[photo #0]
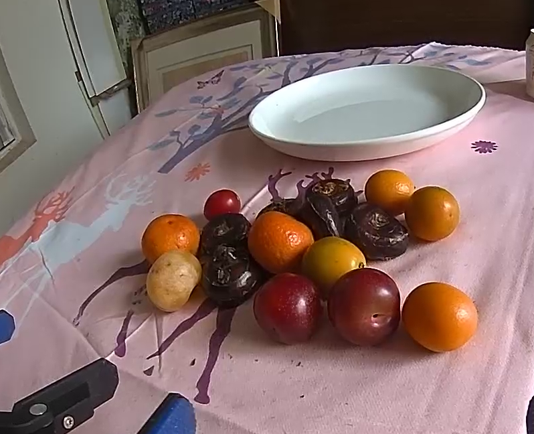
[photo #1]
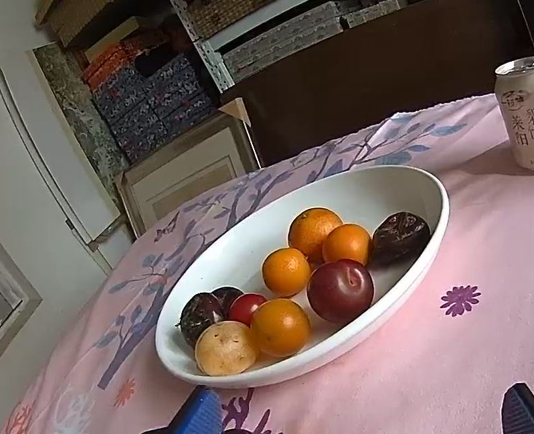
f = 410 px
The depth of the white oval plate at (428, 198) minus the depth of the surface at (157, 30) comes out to -138 cm.
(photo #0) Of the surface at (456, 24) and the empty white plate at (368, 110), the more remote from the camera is the surface at (456, 24).
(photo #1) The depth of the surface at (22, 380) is 110 cm.
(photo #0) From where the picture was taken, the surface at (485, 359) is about 18 cm away.
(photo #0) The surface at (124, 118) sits 166 cm from the camera.
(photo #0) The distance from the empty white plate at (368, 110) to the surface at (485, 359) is 35 cm.
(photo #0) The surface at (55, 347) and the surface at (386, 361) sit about 26 cm from each other.
